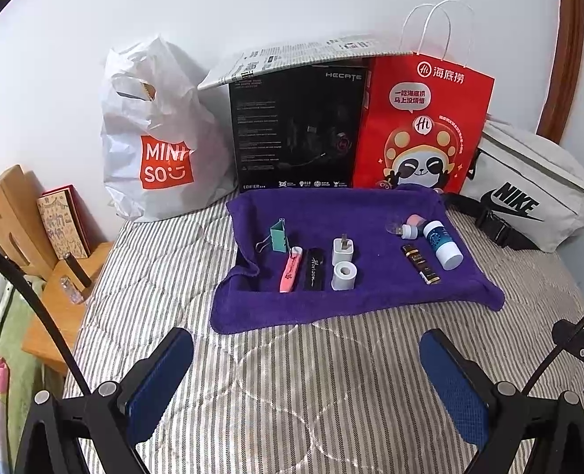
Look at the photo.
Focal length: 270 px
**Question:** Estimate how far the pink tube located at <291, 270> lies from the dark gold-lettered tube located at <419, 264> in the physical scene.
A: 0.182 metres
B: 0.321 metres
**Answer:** A

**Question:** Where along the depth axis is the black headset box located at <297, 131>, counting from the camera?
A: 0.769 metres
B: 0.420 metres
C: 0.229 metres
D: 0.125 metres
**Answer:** B

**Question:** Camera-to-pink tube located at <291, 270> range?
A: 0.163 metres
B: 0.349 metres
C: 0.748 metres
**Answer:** B

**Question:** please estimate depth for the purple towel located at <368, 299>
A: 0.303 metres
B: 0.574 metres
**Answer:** A

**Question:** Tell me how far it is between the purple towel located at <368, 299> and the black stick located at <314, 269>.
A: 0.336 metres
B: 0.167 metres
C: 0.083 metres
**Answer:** C

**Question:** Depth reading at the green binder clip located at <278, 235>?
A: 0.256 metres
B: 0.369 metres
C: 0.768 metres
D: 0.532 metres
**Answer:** B

